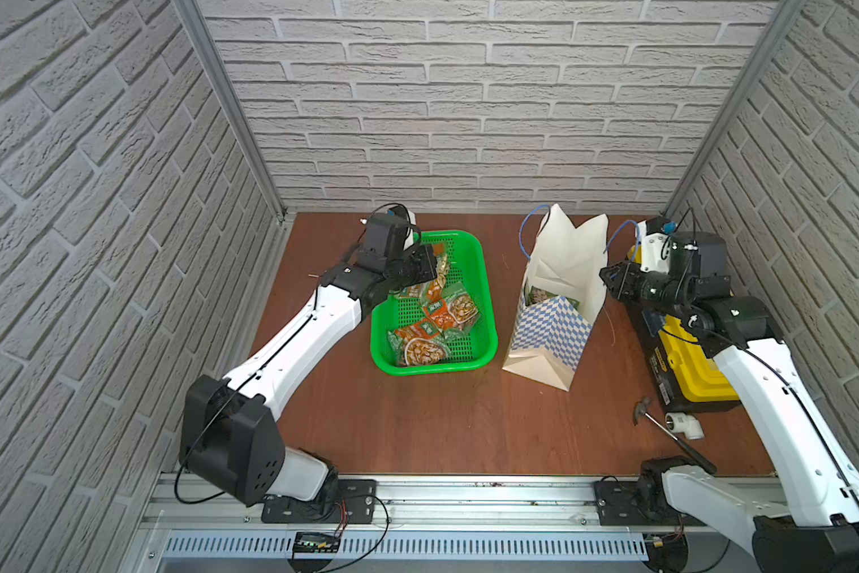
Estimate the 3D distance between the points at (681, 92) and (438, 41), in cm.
58.6
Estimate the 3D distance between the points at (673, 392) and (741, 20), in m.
0.775
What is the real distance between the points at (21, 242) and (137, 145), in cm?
25.3
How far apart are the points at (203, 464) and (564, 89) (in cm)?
97.3
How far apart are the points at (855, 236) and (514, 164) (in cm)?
71.2
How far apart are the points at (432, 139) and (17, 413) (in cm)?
90.3
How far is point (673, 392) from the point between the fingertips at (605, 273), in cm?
29.3
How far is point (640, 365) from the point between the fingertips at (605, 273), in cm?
31.5
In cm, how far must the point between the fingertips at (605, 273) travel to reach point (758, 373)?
32.2
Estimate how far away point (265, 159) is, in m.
1.115
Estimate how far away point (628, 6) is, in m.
0.830
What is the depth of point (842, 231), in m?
0.705
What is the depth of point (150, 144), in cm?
73.3
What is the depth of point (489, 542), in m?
0.721
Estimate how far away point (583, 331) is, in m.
0.710
